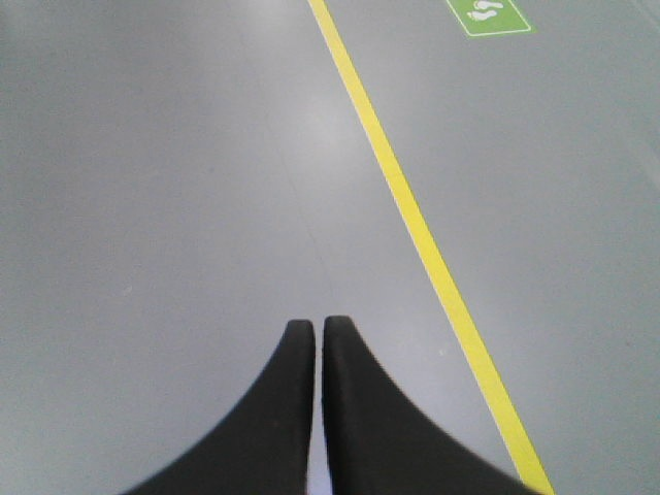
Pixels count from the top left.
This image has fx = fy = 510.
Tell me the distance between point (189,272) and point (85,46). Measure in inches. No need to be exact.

Measured in 3D, the distance from point (189,272) to point (85,46) is 33 inches.

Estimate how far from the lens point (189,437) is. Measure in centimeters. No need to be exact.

The camera sees point (189,437) at a depth of 100 centimeters.

